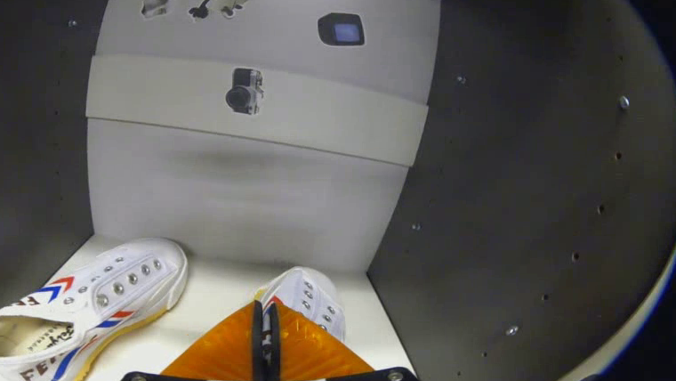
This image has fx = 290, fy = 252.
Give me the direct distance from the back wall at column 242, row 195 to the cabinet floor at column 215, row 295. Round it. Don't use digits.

twelve centimetres

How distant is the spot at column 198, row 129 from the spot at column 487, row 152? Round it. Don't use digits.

twenty-four centimetres

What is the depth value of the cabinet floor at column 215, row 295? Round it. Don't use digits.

twenty-four centimetres

